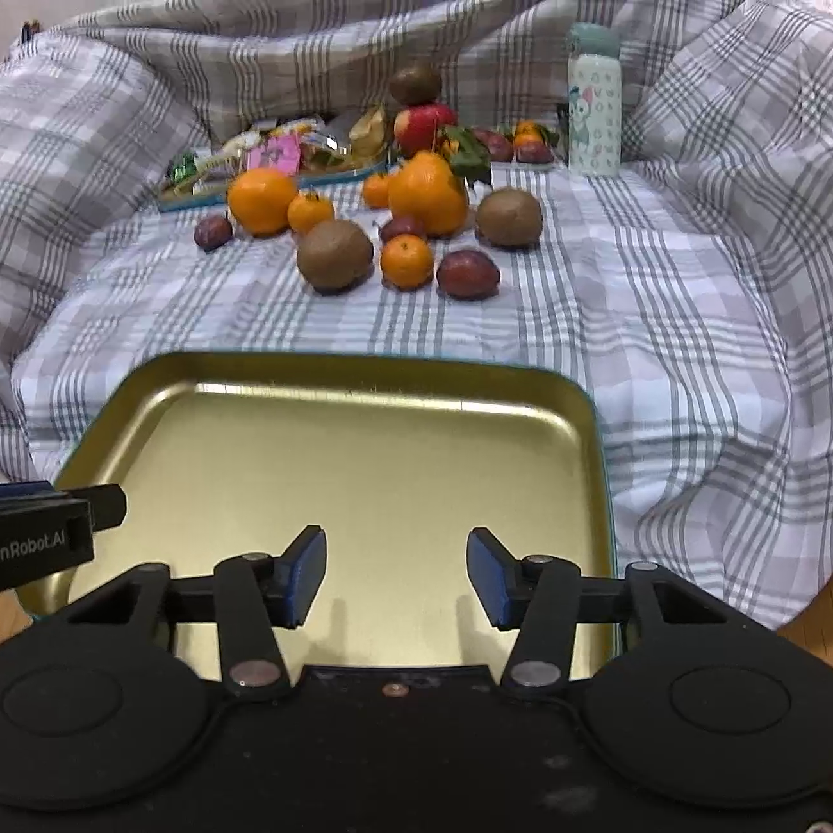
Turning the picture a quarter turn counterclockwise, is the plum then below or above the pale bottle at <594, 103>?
below
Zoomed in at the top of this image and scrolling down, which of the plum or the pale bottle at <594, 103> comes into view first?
the pale bottle
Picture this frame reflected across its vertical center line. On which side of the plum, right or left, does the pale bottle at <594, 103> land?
left
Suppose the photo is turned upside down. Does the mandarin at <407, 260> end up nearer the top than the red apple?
yes
